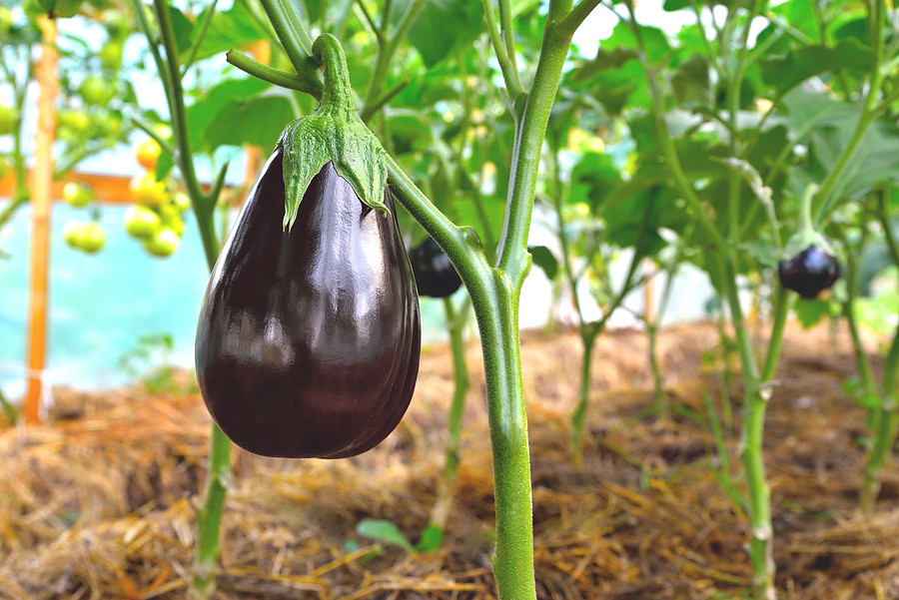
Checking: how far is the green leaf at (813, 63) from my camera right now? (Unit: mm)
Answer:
946 mm.
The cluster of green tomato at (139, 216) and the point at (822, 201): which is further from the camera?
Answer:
The cluster of green tomato at (139, 216).
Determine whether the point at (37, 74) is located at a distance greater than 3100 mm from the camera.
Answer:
No.
